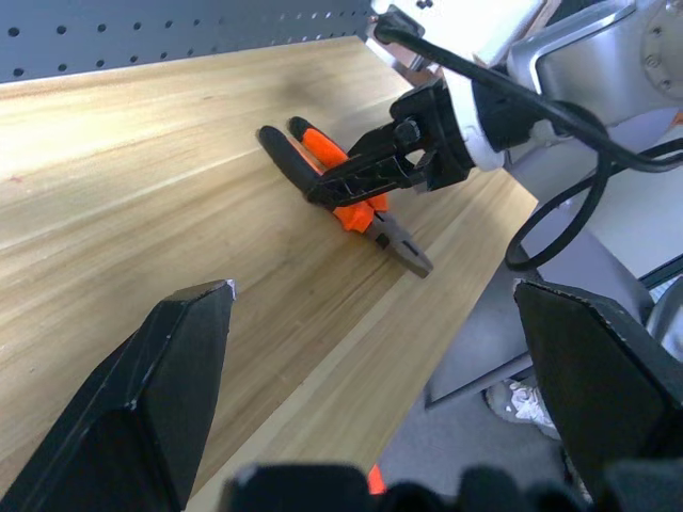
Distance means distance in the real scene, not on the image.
Pixel column 537, row 300 and pixel column 364, row 462 are 14.1 cm apart.
Comparing how far pixel column 490, row 240 and pixel column 212, row 218 are from the camera, the nearer is pixel column 212, row 218.
The depth of pixel column 364, row 462 is 20.1 cm.
Measured from the camera, pixel column 244, row 89 sits behind pixel column 537, row 300 by 22.7 cm.
The picture puts pixel column 123, row 277 at a depth of 20.0 cm.
Measured in 3D, the distance from pixel column 123, row 277 to pixel column 212, row 218 is 6.1 cm.
From the viewpoint of this photo, pixel column 328, row 184 is 27.0 cm away.
The real-world distance between pixel column 328, row 184 and pixel column 490, row 240 is approximately 16.5 cm.
